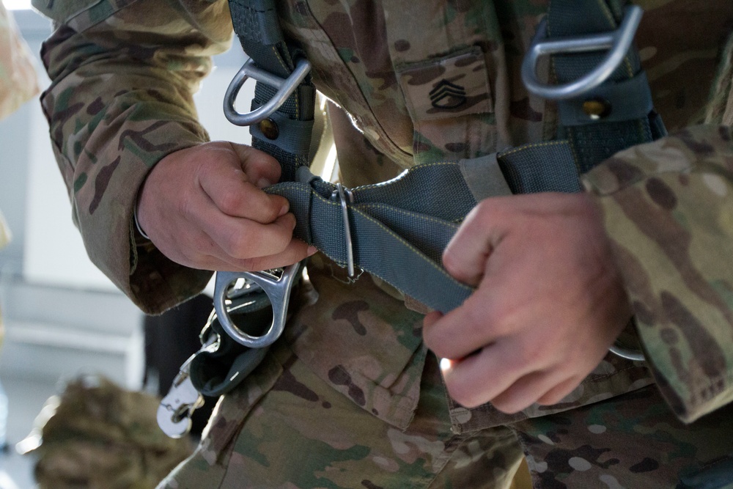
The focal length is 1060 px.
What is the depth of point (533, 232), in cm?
50.2
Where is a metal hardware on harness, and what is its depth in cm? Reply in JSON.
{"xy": [580, 46], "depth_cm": 54.6}
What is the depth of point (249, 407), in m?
0.795
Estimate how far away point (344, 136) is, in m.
0.792
